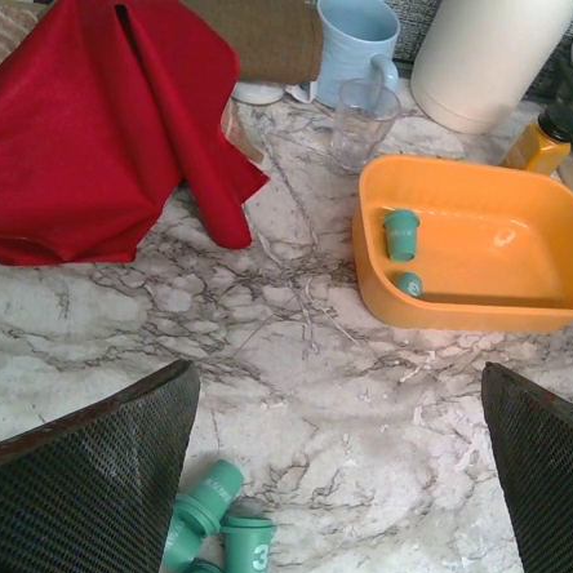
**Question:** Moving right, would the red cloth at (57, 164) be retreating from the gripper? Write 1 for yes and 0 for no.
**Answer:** 0

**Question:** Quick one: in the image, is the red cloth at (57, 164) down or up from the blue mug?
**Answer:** down

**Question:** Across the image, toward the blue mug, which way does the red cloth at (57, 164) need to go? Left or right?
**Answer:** right

